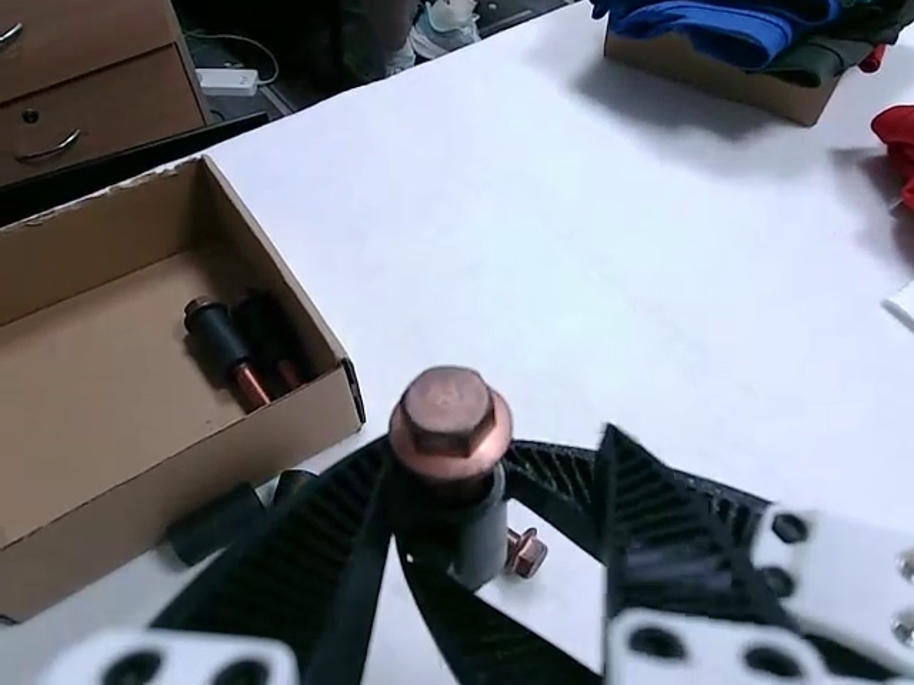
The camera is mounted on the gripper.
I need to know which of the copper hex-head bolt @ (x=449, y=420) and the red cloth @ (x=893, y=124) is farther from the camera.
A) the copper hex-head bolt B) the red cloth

B

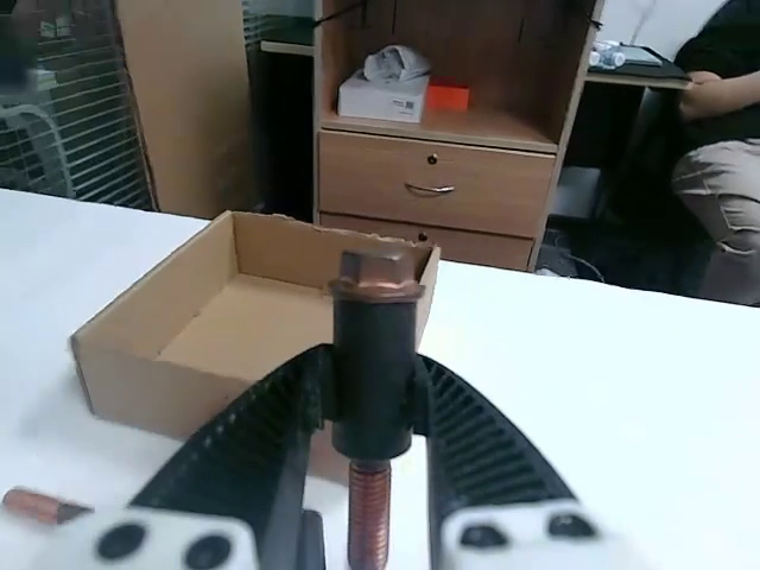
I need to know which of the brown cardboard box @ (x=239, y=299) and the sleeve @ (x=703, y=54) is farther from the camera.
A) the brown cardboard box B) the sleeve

B

